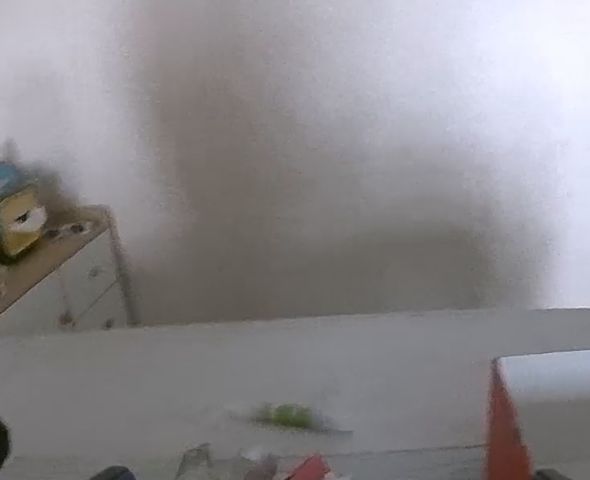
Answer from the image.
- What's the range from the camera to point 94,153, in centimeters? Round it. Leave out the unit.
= 137
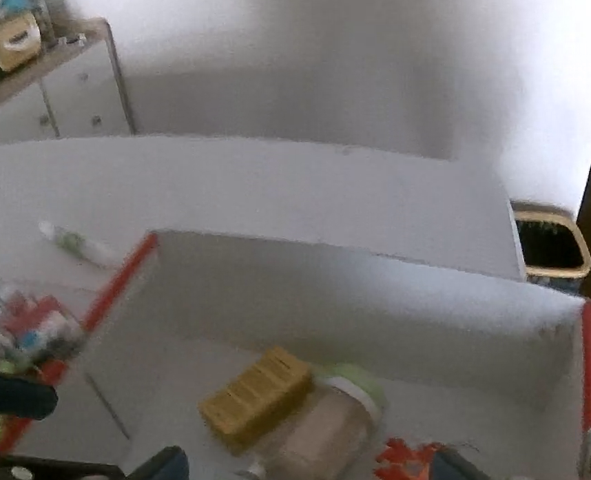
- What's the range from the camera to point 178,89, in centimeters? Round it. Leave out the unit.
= 132
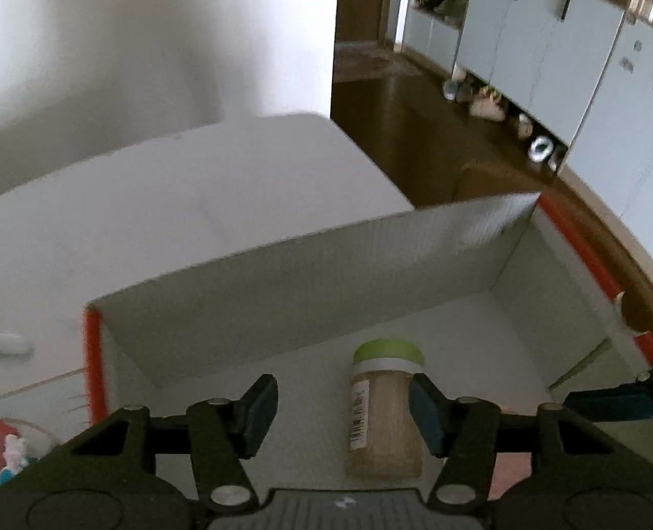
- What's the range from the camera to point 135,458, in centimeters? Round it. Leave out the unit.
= 6
